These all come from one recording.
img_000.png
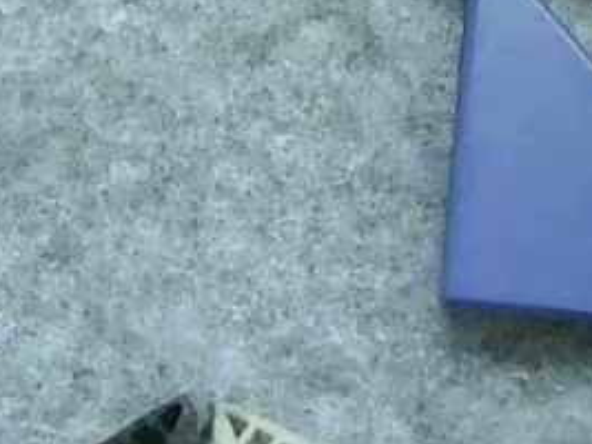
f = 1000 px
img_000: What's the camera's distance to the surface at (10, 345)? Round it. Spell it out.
Thirteen centimetres
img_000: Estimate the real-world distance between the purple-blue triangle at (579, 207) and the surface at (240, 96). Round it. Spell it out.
Five centimetres
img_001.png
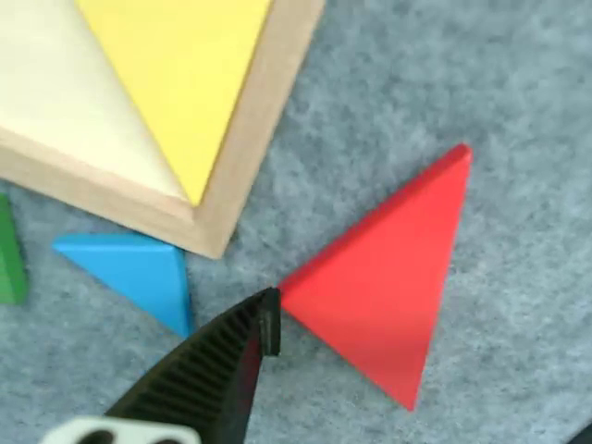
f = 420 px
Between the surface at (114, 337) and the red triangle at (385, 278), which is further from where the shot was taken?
The surface at (114, 337)
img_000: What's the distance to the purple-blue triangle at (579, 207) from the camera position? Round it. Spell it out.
Twelve centimetres
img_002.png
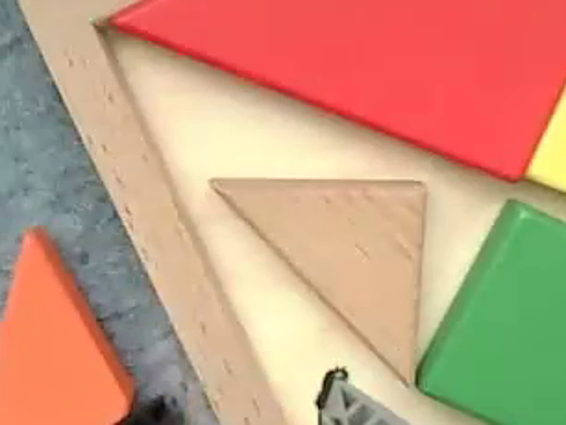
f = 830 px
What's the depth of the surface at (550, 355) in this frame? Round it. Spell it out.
Fourteen centimetres
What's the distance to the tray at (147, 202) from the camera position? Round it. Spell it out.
Thirteen centimetres
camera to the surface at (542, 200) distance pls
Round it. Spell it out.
Fourteen centimetres
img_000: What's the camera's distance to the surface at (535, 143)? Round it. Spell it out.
Twelve centimetres
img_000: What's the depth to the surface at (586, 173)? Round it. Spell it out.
Twelve centimetres
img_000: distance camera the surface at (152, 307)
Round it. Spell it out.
Thirteen centimetres
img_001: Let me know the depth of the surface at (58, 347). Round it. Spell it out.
Fifteen centimetres
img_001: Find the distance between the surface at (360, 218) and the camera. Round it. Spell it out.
Twelve centimetres
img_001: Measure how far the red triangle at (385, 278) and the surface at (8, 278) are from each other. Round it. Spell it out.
Eleven centimetres
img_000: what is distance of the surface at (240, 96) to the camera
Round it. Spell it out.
Fourteen centimetres
